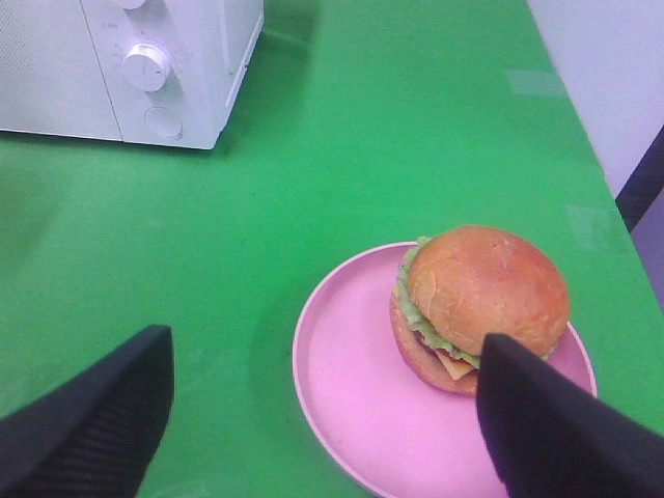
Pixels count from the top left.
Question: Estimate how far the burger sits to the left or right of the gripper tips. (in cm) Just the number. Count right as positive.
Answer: 9.1

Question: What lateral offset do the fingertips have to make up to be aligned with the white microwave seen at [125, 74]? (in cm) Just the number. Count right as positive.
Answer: -16.8

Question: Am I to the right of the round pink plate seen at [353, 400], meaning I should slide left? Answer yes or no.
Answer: No

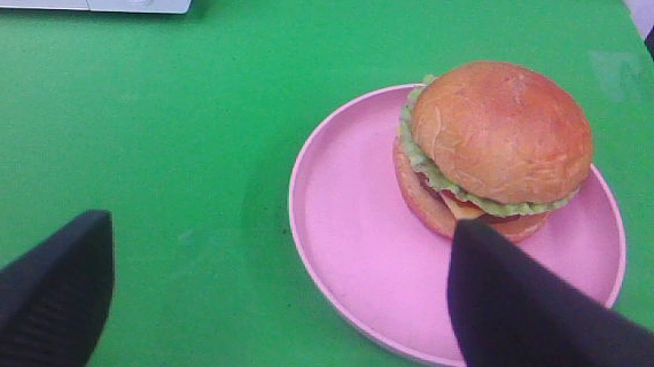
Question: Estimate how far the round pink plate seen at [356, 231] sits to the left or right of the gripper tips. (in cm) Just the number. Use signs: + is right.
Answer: 5.2

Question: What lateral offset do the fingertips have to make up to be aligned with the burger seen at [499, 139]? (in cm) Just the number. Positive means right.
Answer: 12.3

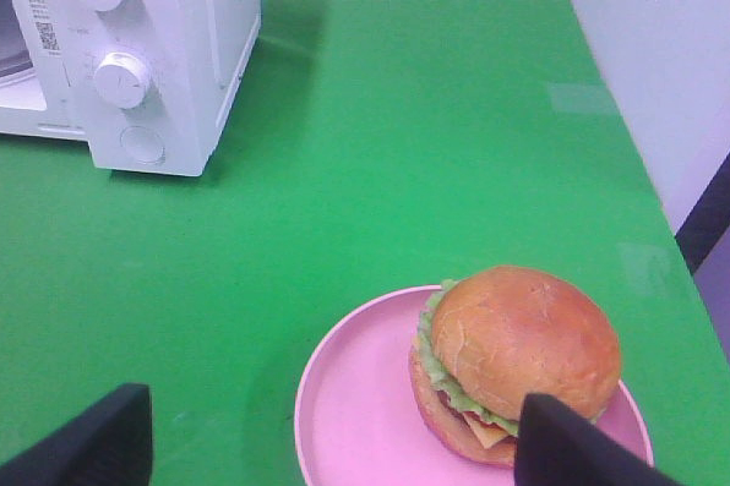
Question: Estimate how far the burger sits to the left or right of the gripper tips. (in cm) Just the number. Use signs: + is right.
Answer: 9.2

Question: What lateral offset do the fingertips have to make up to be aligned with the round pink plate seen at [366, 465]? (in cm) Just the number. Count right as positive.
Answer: 1.8

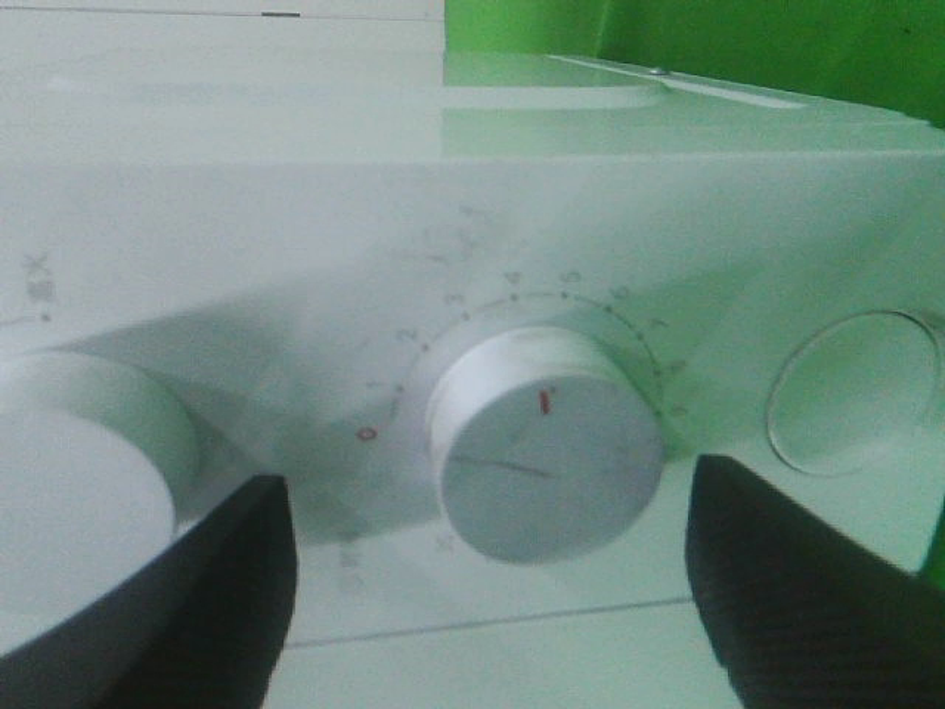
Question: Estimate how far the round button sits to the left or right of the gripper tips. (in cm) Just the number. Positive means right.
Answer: 6.7

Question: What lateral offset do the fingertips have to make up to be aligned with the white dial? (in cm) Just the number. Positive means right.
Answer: 1.0

